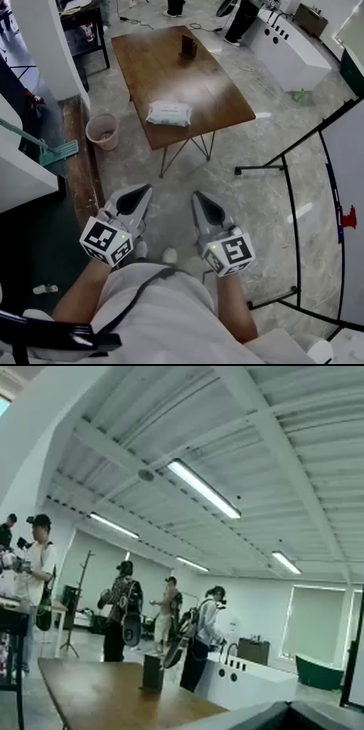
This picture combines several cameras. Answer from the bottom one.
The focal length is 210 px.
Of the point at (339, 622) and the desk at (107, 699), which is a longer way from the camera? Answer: The point at (339, 622).
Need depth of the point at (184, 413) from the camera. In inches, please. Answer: 85.4 inches.
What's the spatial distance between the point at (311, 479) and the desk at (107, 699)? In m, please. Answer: 2.625 meters.
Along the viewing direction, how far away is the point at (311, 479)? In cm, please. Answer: 211.6 centimeters.
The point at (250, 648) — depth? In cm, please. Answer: 445.0 centimeters.
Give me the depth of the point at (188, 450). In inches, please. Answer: 103.2 inches.
